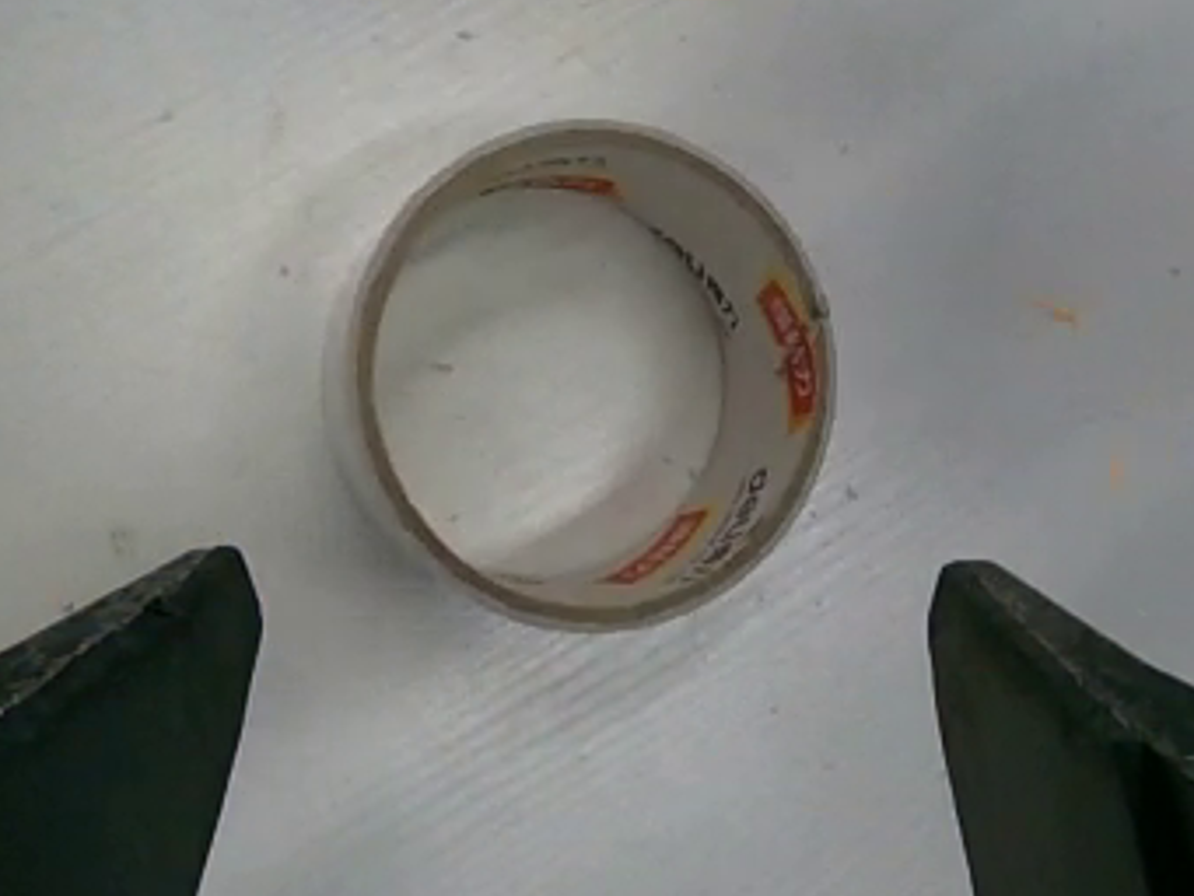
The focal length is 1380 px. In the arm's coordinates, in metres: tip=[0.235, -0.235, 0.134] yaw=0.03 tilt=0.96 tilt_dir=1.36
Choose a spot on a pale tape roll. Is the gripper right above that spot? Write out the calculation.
Pale tape roll: pixel (698, 208)
Spot straight below the gripper: (456, 552)
Error right in the picture ≈ 0.046 m
Error up in the picture ≈ 0.061 m
Picture right, in the arm's axes = (cos(yaw), sin(yaw)) = (cos(0.03), sin(0.03)) = (1.000, 0.030)
Picture up, in the arm's axes = (-sin(yaw), cos(yaw)) = (-0.030, 1.000)
Move = error right × picture right + error up × picture up = 0.046 × (1.000, 0.030) + 0.061 × (-0.030, 1.000) = (0.044, 0.062) m
New position = tip + move = (0.235, -0.235) + (0.044, 0.062) = (0.279, -0.173) m
Distance to move = √(0.044² + 0.062²) = 0.076 m
Lined up (within 0.02 m)? 0.076 ≥ 0.02, so no
